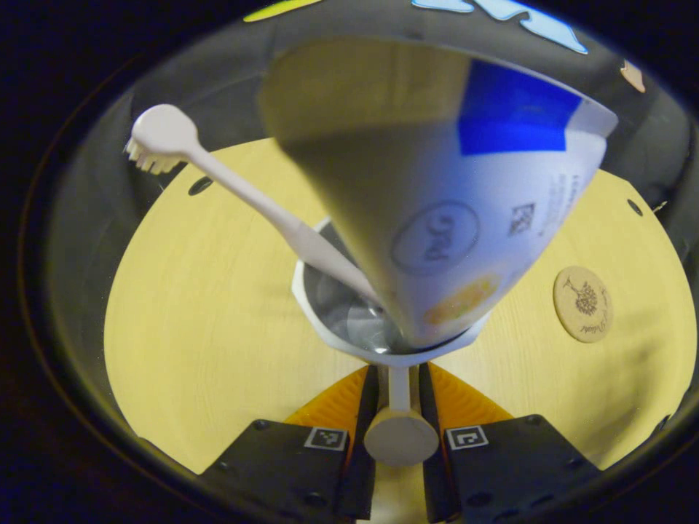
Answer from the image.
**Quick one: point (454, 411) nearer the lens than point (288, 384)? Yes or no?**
yes

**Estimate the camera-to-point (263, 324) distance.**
~205 mm

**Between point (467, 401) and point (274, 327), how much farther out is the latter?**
~125 mm

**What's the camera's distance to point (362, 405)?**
~88 mm

